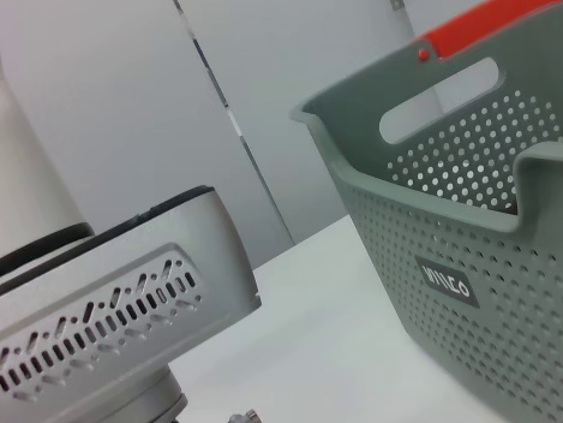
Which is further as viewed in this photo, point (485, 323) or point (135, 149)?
point (135, 149)

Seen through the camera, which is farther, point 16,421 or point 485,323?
point 485,323

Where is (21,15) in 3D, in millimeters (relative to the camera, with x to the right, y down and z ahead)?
(-271, -205, 780)

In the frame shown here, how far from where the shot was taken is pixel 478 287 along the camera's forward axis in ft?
1.149

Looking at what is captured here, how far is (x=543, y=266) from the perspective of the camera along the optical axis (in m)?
0.290

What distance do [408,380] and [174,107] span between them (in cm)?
46.6

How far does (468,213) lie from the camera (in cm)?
31.3

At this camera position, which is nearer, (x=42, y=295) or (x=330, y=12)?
(x=42, y=295)

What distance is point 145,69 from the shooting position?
82.2 centimetres

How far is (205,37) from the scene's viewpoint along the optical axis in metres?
0.825

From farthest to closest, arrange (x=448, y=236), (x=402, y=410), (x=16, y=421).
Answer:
1. (x=402, y=410)
2. (x=448, y=236)
3. (x=16, y=421)

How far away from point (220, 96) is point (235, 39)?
0.222 ft

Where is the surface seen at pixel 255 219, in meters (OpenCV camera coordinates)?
(-0.033, 0.010, 0.897)

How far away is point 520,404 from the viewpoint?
380 mm

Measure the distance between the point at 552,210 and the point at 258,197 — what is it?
0.640m

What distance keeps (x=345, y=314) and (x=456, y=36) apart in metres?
0.244

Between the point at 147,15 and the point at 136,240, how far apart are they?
598 millimetres

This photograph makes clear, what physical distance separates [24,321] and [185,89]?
0.614 meters

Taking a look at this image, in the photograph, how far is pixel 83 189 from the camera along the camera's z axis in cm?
84.3

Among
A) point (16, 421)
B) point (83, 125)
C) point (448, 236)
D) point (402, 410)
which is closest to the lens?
point (16, 421)

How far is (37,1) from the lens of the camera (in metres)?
0.779

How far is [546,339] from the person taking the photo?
0.319 m

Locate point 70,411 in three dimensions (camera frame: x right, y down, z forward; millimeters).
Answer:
(-72, 68, 253)
